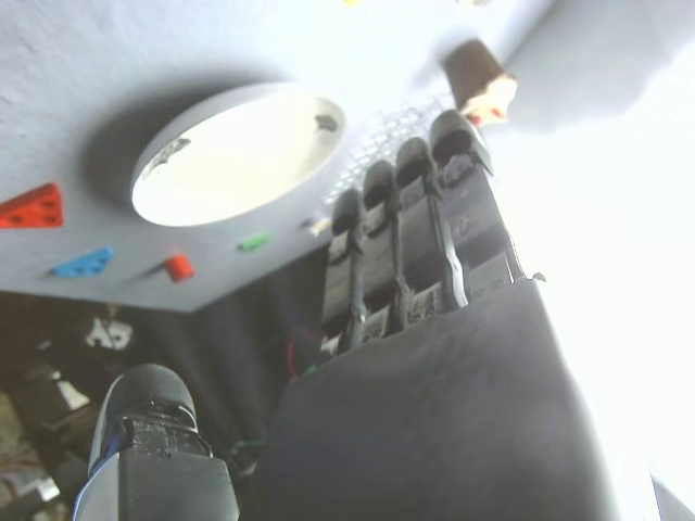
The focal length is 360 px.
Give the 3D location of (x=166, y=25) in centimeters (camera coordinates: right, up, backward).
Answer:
(-10.4, 12.8, -17.8)

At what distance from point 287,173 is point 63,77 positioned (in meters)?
0.225

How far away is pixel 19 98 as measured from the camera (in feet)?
0.552

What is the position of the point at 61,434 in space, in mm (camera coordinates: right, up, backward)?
(-1580, -804, -1778)

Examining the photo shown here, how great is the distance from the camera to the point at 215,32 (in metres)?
0.198

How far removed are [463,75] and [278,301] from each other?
0.812 metres

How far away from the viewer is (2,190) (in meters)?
0.216

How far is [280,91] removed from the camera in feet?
0.770

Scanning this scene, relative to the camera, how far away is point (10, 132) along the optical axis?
7.21 inches

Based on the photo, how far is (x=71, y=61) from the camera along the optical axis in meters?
0.167

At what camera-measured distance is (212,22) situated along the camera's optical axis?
7.53 inches

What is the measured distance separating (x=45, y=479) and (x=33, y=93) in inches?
94.93

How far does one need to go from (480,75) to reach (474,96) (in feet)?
0.063

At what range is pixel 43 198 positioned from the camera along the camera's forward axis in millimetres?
233

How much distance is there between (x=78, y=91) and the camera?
0.605 ft

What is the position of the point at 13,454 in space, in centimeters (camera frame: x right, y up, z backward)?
(-174.5, -86.5, -167.6)
